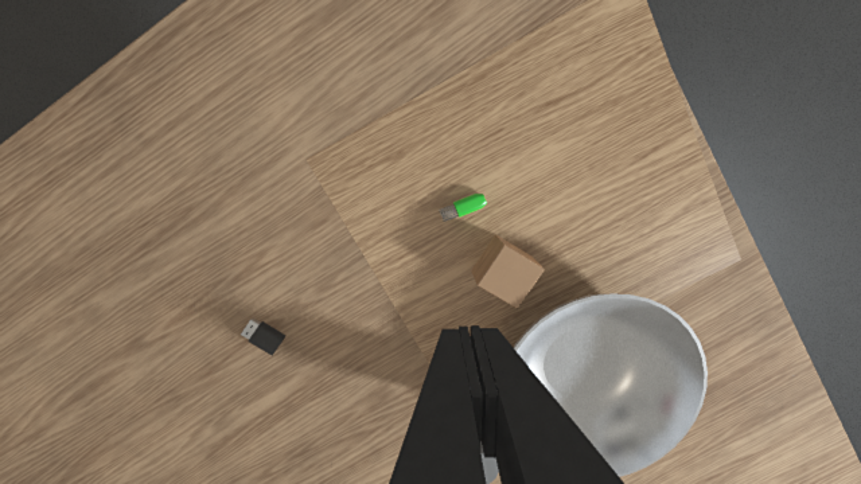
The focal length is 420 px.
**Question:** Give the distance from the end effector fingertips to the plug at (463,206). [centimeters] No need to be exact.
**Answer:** 29

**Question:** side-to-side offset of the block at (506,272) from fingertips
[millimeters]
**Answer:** right by 62

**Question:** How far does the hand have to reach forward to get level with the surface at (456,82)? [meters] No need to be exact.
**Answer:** 0.31

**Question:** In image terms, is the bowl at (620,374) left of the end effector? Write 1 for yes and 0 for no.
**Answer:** 0

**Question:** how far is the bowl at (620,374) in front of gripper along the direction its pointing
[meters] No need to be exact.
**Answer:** 0.30

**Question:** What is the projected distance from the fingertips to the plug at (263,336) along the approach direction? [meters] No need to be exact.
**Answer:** 0.28

